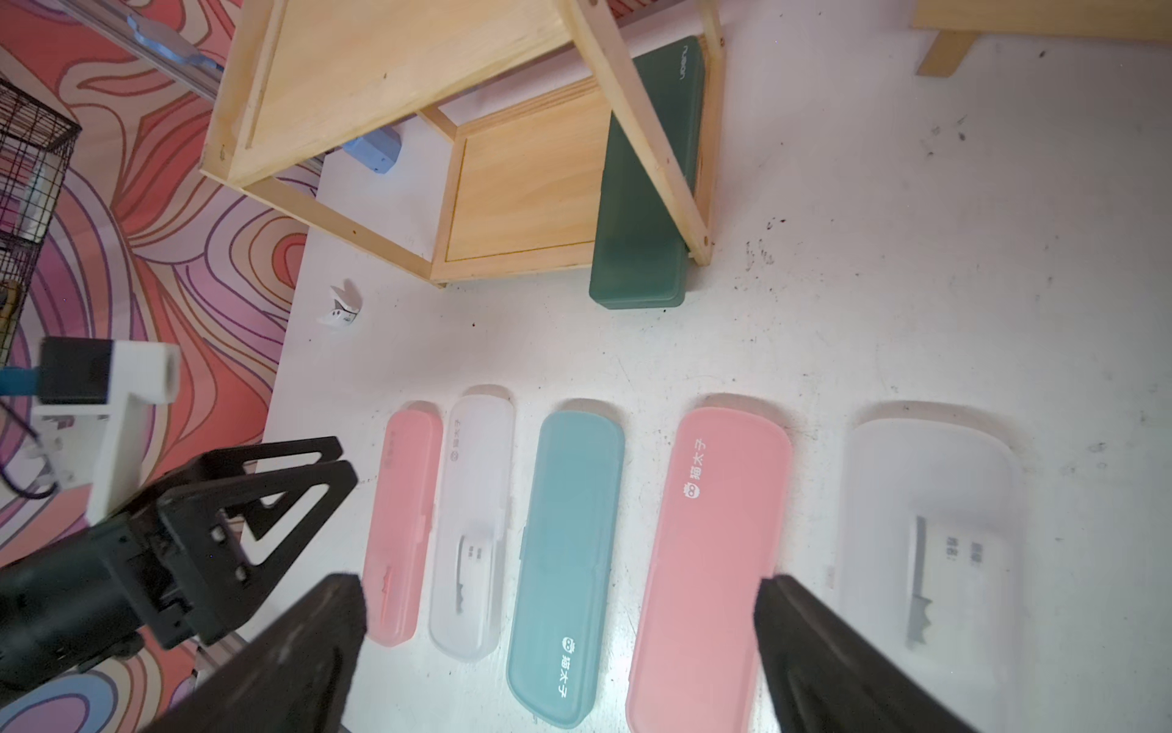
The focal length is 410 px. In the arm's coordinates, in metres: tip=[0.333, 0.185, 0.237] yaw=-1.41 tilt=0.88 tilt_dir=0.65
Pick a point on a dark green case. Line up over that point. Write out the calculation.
Dark green case: pixel (641, 250)
Going straight down, the gripper lands at: (724, 533)
Gap right in the image ≈ -0.035 m
Gap up in the image ≈ 0.185 m
Image right, in the arm's axes = (cos(yaw), sin(yaw)) = (cos(-1.41), sin(-1.41)) = (0.160, -0.987)
Image up, in the arm's axes = (-sin(yaw), cos(yaw)) = (0.987, 0.160)
Move = gap right · image right + gap up · image up = -0.035 · (0.160, -0.987) + 0.185 · (0.987, 0.160) = (0.177, 0.064) m
Goal = tip + move = (0.333, 0.185) + (0.177, 0.064) = (0.510, 0.249) m
Distance to move = √(0.177² + 0.064²) = 0.188 m
Lined up before moving (within 0.02 m)? 0.188 ≥ 0.02, so no
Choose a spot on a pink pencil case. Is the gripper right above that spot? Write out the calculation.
Pink pencil case: pixel (409, 466)
Going straight down, the gripper lands at: (724, 533)
Gap right in the image ≈ -0.319 m
Gap up in the image ≈ 0.048 m
Image right, in the arm's axes = (cos(yaw), sin(yaw)) = (cos(-1.41), sin(-1.41)) = (0.160, -0.987)
Image up, in the arm's axes = (-sin(yaw), cos(yaw)) = (0.987, 0.160)
Move = gap right · image right + gap up · image up = -0.319 · (0.160, -0.987) + 0.048 · (0.987, 0.160) = (-0.004, 0.323) m
Goal = tip + move = (0.333, 0.185) + (-0.004, 0.323) = (0.329, 0.508) m
Distance to move = √((-0.004)² + 0.323²) = 0.323 m
Lined up (within 0.02 m)? 0.323 ≥ 0.02, so no
